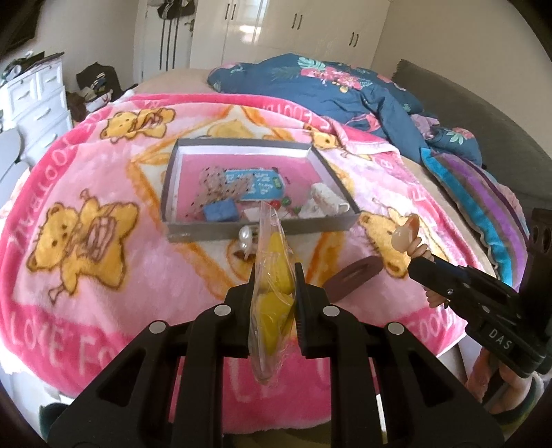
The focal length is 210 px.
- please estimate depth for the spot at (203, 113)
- I'd say 21.5 inches.
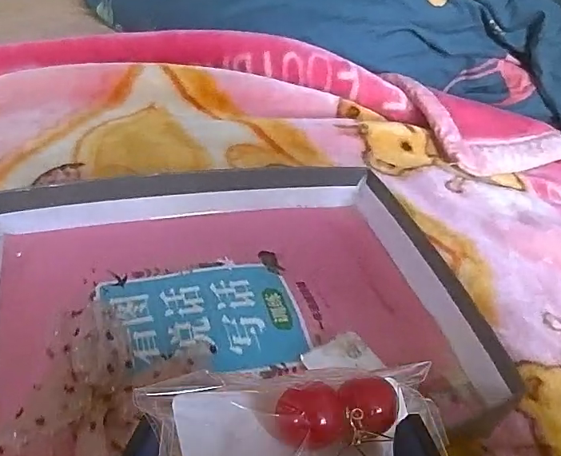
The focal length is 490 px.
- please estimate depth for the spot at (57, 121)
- I'd say 18.5 inches.
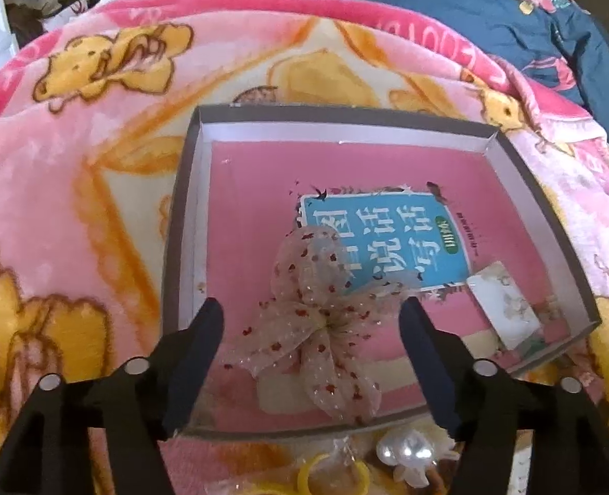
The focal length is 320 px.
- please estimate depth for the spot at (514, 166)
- I'd say 10.6 inches.
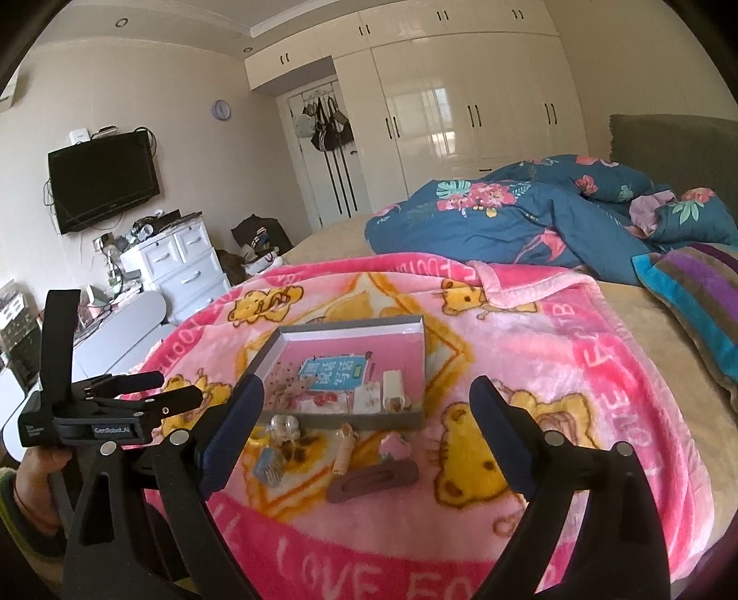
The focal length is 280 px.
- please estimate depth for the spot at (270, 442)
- I'd say 14.0 inches.
